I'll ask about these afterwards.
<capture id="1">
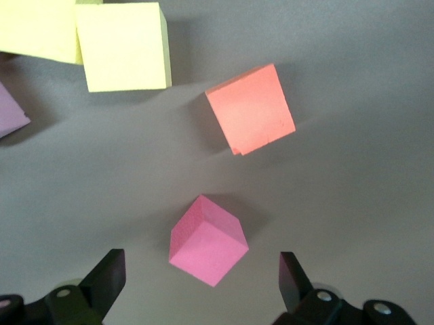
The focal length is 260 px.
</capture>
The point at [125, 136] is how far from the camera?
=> The depth is 27.8 cm.
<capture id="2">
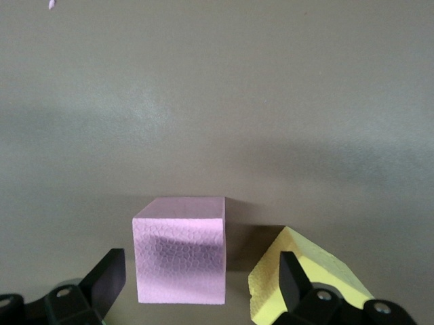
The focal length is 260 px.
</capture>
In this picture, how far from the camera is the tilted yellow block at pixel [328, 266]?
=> Looks like 18.3 cm.
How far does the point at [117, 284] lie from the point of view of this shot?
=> Roughly 14.0 cm from the viewpoint.
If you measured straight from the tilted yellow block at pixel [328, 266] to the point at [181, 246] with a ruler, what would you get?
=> My estimate is 10.3 cm.
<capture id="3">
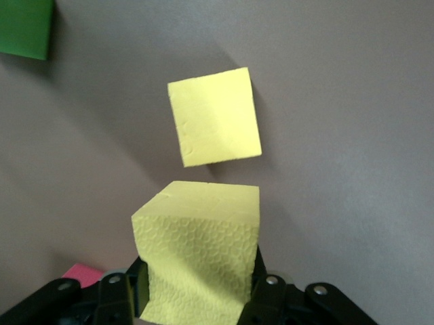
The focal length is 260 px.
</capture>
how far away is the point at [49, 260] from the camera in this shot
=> Looks like 31.4 cm.
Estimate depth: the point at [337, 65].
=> Looks like 22.4 cm.
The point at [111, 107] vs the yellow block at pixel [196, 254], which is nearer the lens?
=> The yellow block at pixel [196, 254], I think.
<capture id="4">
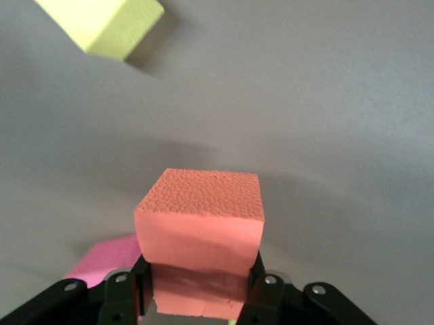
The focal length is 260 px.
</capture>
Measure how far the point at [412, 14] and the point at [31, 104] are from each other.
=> Roughly 35.2 cm in a straight line.
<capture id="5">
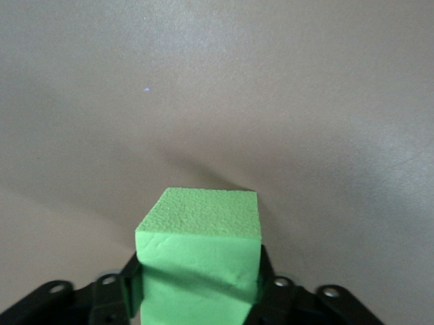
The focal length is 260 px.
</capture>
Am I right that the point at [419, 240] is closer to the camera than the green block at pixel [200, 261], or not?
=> nope
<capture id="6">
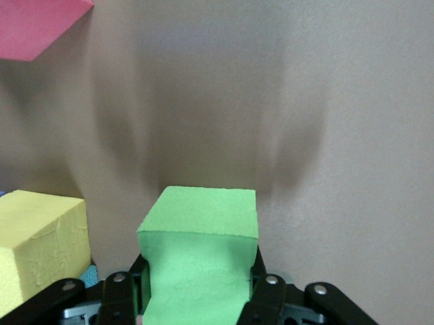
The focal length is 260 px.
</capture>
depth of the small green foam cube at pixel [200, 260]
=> 12.9 cm, roughly.
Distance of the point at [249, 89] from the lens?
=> That's 15.7 cm.
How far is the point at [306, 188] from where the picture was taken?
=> 17.0 cm from the camera.
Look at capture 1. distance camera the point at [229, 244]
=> It's 26.5 cm away.
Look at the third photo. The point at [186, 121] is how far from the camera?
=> Estimated at 19.3 cm.
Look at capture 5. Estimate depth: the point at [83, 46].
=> The depth is 16.2 cm.
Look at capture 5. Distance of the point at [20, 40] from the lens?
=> 16.5 cm, roughly.
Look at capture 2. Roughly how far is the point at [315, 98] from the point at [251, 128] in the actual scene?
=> 5.7 cm
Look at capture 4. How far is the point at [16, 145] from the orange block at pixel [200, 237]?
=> ~26.8 cm
